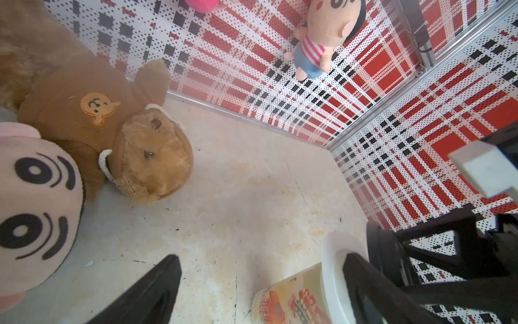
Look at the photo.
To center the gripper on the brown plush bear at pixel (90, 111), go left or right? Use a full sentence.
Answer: From the hand's current position, the brown plush bear at pixel (90, 111) is to the left.
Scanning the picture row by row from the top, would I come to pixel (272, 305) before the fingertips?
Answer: No.
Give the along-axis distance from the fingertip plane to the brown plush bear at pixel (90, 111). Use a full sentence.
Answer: Ignoring sideways offset, the brown plush bear at pixel (90, 111) is ahead of the fingertips along the approach axis by 6.2 in.
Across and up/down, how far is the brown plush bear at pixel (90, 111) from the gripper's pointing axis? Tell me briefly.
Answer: It's 8.1 in left and 1.5 in up.
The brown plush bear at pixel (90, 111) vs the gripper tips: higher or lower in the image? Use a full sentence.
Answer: In the image, the brown plush bear at pixel (90, 111) appears higher than the gripper tips.
